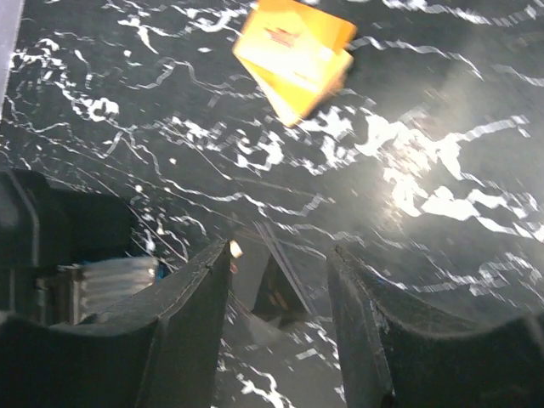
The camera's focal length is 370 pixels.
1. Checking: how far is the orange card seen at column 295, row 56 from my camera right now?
roughly 27.6 centimeters
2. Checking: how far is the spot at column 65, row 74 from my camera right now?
roughly 41.1 centimeters
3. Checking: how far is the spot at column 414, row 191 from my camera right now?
roughly 24.7 centimeters
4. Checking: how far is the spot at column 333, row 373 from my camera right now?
roughly 26.9 centimeters
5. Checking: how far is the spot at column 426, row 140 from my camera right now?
roughly 24.4 centimeters
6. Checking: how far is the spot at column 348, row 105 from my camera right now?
roughly 26.8 centimeters
